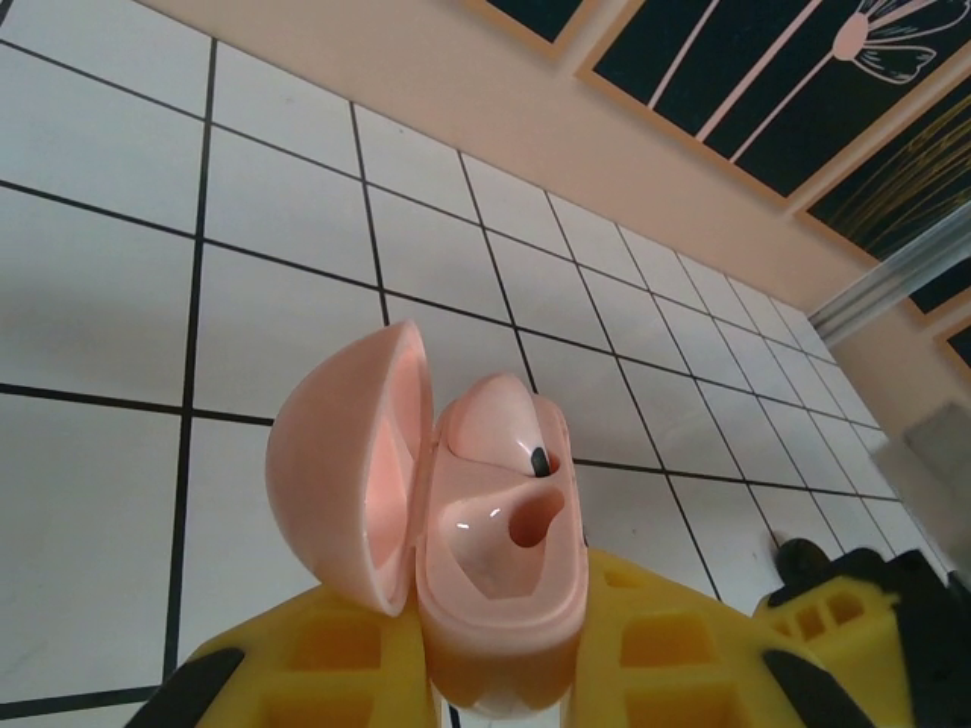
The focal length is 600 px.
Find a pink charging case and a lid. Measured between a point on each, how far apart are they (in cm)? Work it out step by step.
Pink charging case: at (380, 508), depth: about 7.0 cm
Lid: at (349, 446), depth: about 6.4 cm
Gap in the image plane: about 0.8 cm
Depth gap = 7.0 - 6.4 = 0.6 cm
Total distance = sqrt(gap in the image plane^2 + depth gap^2) = sqrt(0.8^2 + 0.6^2) = 1.0 cm
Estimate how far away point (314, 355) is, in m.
0.290
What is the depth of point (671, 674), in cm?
5.9
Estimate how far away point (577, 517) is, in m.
0.077
